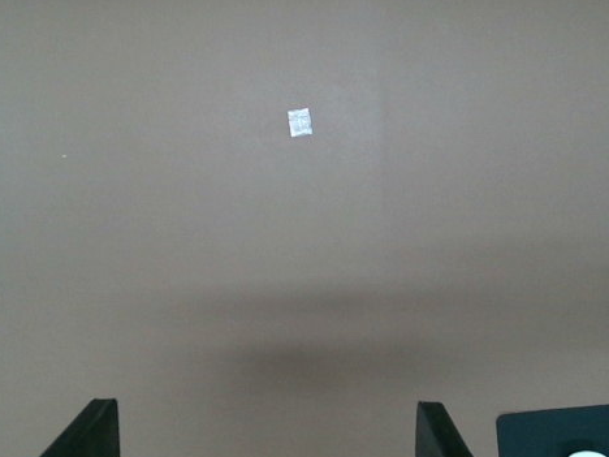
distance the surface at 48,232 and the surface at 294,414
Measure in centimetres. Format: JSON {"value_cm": 36.4}
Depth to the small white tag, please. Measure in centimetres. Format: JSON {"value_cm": 57.2}
